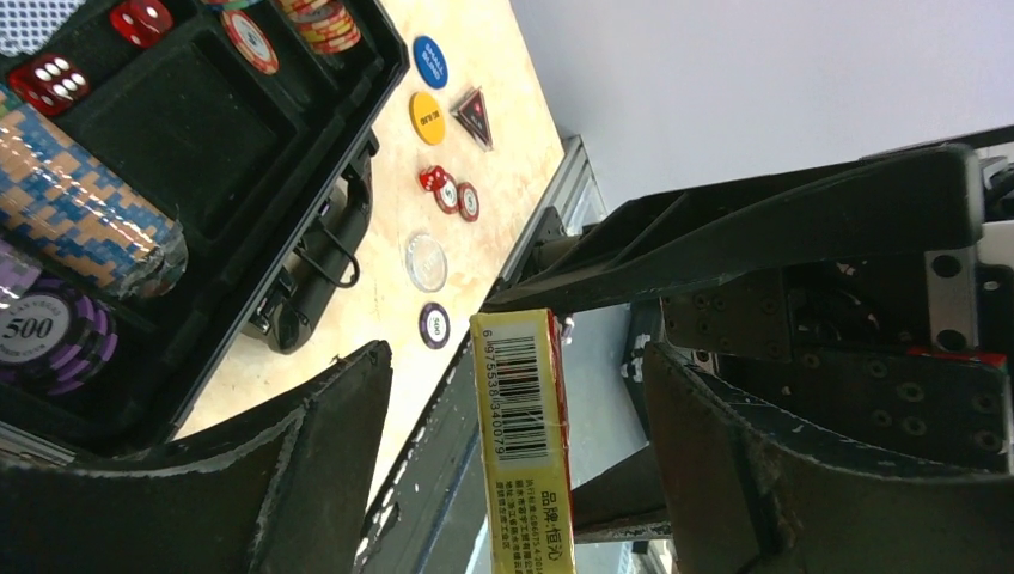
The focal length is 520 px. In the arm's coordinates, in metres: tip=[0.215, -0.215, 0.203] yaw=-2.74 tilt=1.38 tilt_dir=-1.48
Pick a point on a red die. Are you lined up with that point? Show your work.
Red die: pixel (47, 80)
Going straight down, the gripper lands at: (174, 399)
Error right in the image ≈ -0.087 m
Error up in the image ≈ 0.112 m
Image right, in the arm's axes = (cos(yaw), sin(yaw)) = (cos(-2.74), sin(-2.74)) = (-0.920, -0.391)
Image up, in the arm's axes = (-sin(yaw), cos(yaw)) = (0.391, -0.920)
Move = error right × image right + error up × image up = -0.087 × (-0.920, -0.391) + 0.112 × (0.391, -0.920) = (0.124, -0.069) m
New position = tip + move = (0.215, -0.215) + (0.124, -0.069) = (0.339, -0.284) m
Length of the move = √(0.124² + (-0.069)²) = 0.142 m
Lined up (within 0.02 m)? 0.142 ≥ 0.02, so no
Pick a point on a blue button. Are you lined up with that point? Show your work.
Blue button: pixel (431, 65)
Going straight down, the gripper lands at: (174, 399)
Error right in the image ≈ 0.158 m
Error up in the image ≈ 0.328 m
Image right, in the arm's axes = (cos(yaw), sin(yaw)) = (cos(-2.74), sin(-2.74)) = (-0.920, -0.391)
Image up, in the arm's axes = (-sin(yaw), cos(yaw)) = (0.391, -0.920)
Move = error right × image right + error up × image up = 0.158 × (-0.920, -0.391) + 0.328 × (0.391, -0.920) = (-0.017, -0.364) m
New position = tip + move = (0.215, -0.215) + (-0.017, -0.364) = (0.198, -0.579) m
Length of the move = √((-0.017)² + (-0.364)²) = 0.364 m
Lined up (within 0.02 m)? 0.364 ≥ 0.02, so no
